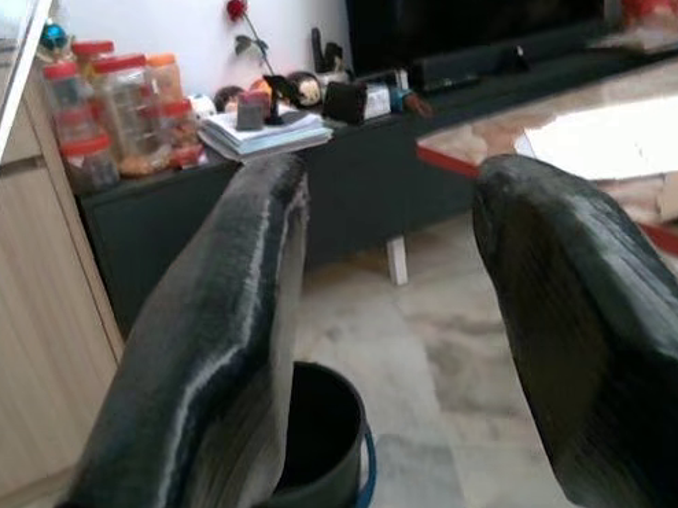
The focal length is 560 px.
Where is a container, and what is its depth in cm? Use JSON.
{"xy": [89, 164], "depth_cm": 110.9}
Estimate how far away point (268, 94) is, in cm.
126.0
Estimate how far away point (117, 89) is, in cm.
116.2
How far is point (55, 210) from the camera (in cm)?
92.9
